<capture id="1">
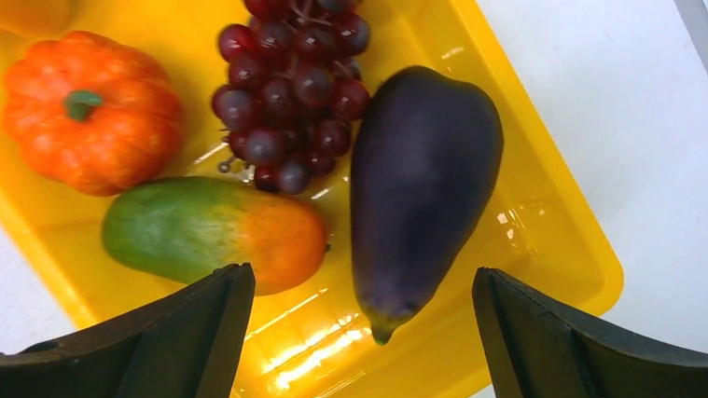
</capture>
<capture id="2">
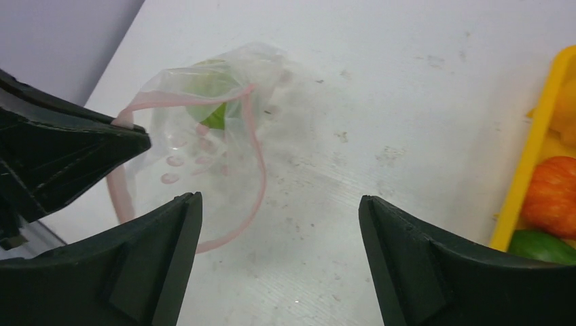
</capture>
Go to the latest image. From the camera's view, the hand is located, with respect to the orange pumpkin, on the left.
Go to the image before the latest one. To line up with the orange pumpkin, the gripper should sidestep left.
